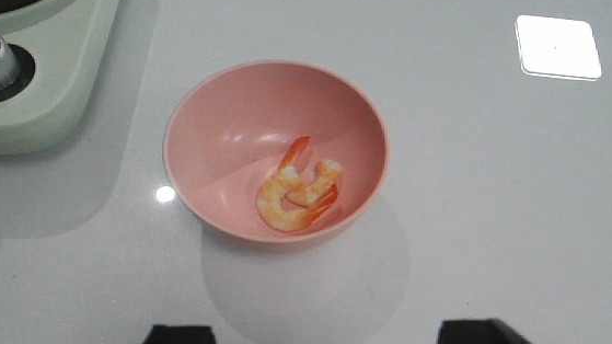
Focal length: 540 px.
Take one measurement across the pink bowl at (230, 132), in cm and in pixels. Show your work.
Real size ≈ 13.2 cm
Opposite edges: (163, 152), (388, 152)
Apparent size = 388 − 163 = 225 px
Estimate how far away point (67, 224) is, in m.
0.353
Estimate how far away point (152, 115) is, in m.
0.400
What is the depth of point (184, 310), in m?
0.328
